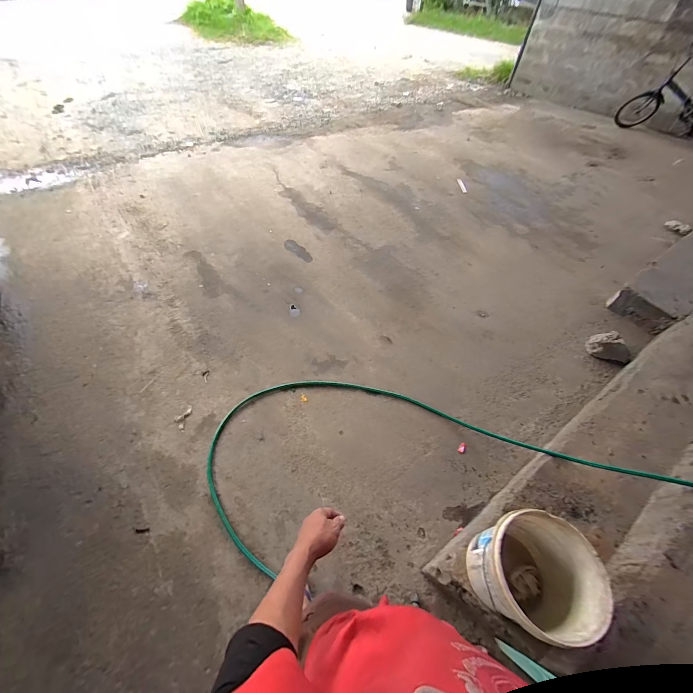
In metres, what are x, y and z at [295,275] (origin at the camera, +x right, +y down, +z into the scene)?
(-0.427, -0.601, 2.518)

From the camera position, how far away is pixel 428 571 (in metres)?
1.201

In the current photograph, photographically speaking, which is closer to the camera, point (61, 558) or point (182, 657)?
point (182, 657)

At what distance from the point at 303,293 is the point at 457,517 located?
1.778 m

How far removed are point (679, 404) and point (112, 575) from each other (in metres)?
2.866

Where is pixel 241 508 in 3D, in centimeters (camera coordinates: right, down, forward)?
(-48.6, 75.1, 138.6)

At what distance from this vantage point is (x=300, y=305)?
2.275 m

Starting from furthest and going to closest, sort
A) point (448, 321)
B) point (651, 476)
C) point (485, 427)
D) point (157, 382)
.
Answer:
point (448, 321) → point (157, 382) → point (485, 427) → point (651, 476)

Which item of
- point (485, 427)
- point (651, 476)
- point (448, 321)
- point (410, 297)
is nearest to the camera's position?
point (651, 476)

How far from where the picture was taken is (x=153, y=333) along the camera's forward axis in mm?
2104

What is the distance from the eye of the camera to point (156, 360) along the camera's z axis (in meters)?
1.942

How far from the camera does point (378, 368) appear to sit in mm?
1948

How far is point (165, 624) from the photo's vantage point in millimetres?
1137

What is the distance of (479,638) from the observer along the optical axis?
3.710 feet

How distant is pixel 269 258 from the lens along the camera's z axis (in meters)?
2.686

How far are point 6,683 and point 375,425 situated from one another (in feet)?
5.464

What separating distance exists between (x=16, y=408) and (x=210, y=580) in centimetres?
154.6

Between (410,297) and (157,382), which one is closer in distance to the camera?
(157,382)

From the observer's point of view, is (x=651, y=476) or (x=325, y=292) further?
(x=325, y=292)

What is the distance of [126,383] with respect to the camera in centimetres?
181.7

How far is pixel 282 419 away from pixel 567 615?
1361 mm

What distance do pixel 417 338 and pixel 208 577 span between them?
172.4cm

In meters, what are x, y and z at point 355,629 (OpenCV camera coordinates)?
(0.012, 0.386, 0.408)
